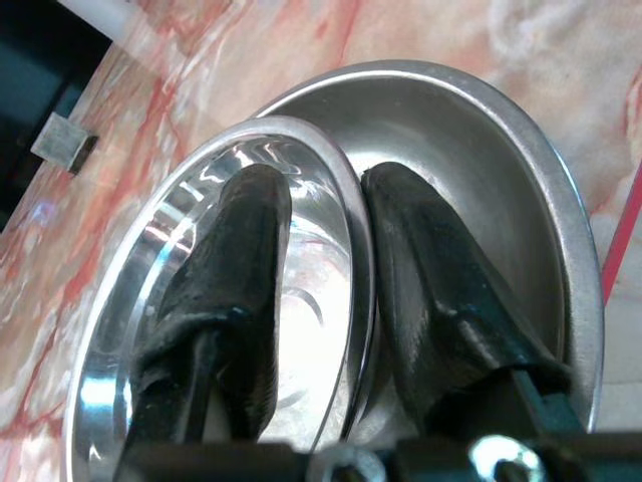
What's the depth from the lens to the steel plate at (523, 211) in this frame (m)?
0.109 m
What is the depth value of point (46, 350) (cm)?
37.7 cm
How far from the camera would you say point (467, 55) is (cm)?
17.0 cm
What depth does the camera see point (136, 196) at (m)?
0.366 m
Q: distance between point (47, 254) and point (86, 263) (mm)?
156 mm
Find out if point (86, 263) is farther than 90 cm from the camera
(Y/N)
N
